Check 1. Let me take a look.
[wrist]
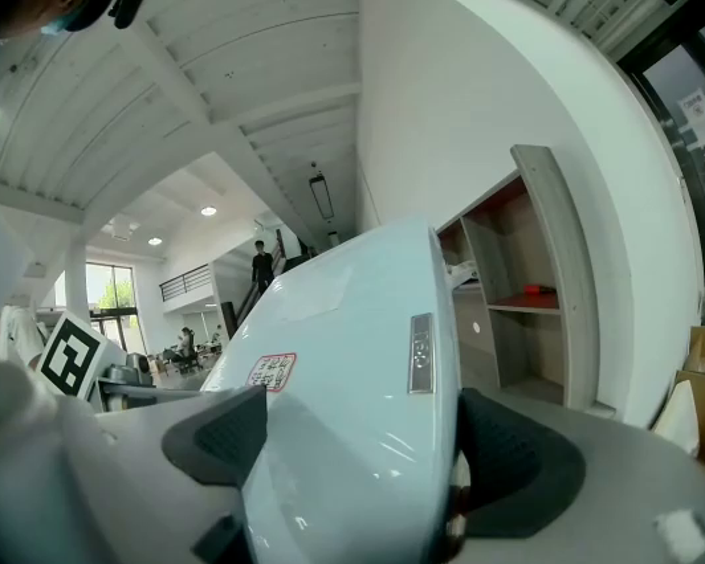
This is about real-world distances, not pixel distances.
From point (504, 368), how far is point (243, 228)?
Measured in 3D, the distance from point (504, 368) to point (243, 228) is 699 cm.
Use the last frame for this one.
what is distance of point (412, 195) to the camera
The distance between the lens and point (412, 195) is 114 cm.
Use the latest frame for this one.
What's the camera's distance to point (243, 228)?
The camera is separated from point (243, 228) by 591 cm.
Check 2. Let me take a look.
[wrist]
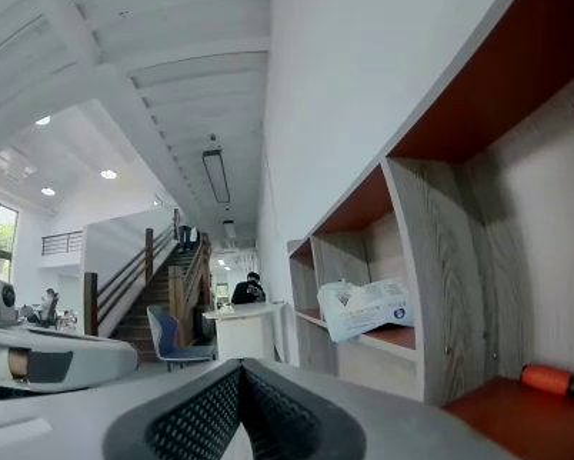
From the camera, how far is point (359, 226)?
The picture puts point (359, 226) at a depth of 49 cm.
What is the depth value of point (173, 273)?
Point (173, 273) sits 241 cm from the camera.
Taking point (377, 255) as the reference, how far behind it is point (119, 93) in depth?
The depth of point (119, 93) minus the depth of point (377, 255) comes out to 80 cm.
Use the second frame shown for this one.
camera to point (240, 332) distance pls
Looking through the camera, point (240, 332) is about 116 cm away.
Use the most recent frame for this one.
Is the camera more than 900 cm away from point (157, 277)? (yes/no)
no
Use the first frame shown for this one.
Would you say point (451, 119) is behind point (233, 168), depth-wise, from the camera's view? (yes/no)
no
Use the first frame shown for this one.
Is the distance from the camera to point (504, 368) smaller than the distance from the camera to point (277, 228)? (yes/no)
yes
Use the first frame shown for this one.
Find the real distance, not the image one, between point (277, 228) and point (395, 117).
The distance of point (277, 228) from point (395, 117) is about 592 cm.
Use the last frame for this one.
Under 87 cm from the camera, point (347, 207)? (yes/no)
yes
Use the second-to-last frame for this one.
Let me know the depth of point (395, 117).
The range from the camera to point (395, 117) is 97 cm.
